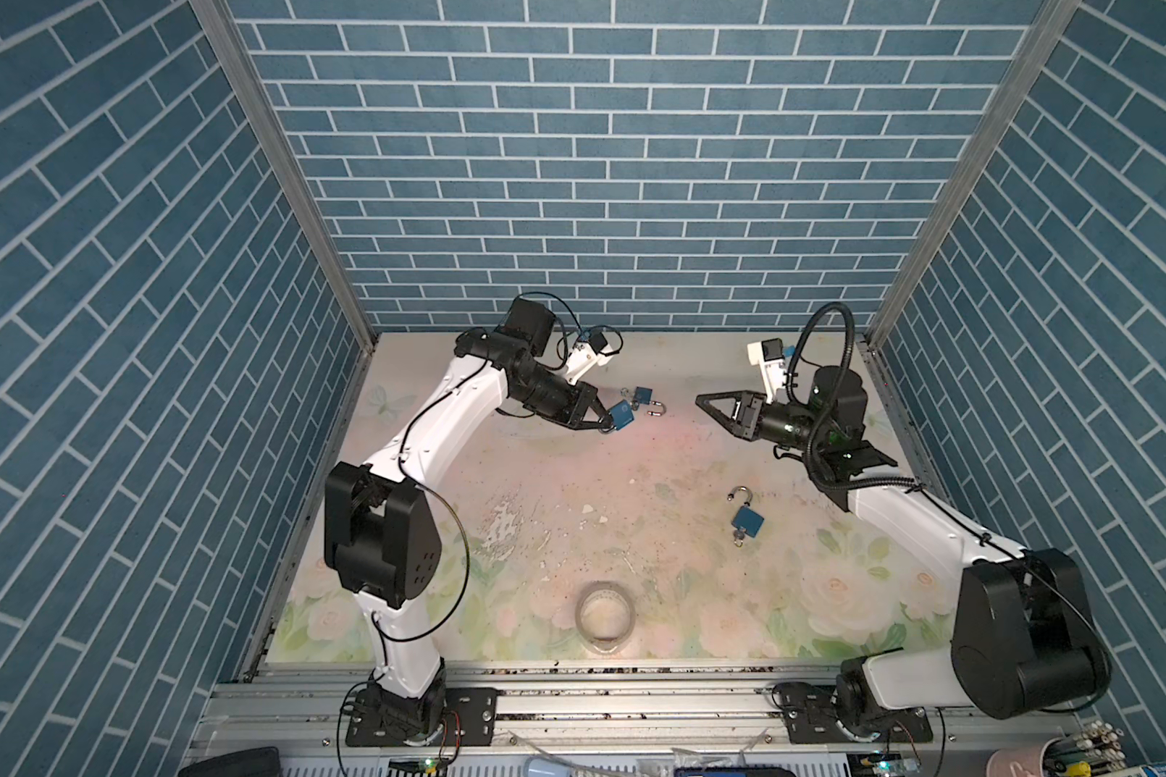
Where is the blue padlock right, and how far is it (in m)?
(746, 521), 0.942 m
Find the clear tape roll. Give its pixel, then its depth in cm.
(605, 611), 84.8 cm
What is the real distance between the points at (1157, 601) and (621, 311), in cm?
95.8
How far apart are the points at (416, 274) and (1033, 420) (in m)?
1.144
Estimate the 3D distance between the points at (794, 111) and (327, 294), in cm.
95.9
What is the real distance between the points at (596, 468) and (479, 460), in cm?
22.6
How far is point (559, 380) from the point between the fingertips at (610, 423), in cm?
12.1
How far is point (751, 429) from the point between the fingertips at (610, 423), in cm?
21.2
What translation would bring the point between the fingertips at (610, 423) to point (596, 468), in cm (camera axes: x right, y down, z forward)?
-2.3, 10.0, 19.9
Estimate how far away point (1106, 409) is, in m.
0.702
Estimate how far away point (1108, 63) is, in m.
0.701
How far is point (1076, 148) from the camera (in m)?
0.746
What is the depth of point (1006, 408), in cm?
87.2
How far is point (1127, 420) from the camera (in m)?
0.674
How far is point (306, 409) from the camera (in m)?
1.023
